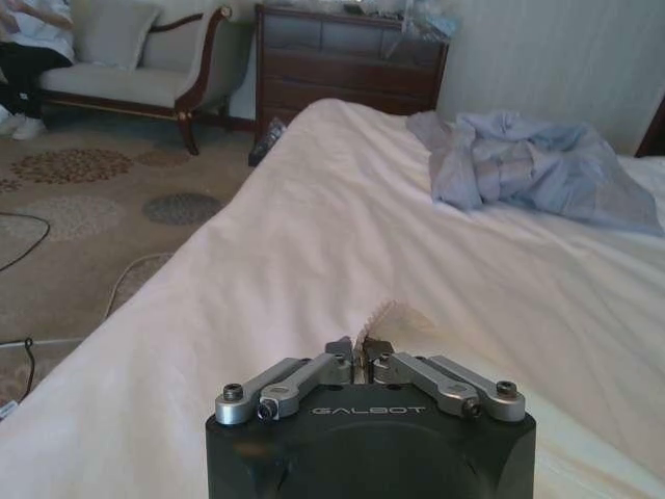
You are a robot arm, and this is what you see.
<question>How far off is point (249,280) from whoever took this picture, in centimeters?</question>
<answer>~40 centimeters</answer>
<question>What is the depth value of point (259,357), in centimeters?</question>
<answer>~32 centimeters</answer>
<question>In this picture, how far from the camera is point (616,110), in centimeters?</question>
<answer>~285 centimeters</answer>
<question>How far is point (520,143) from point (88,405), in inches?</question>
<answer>~29 inches</answer>
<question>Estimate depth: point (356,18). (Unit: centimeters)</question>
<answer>~233 centimeters</answer>
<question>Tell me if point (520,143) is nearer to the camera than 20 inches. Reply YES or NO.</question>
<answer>NO</answer>
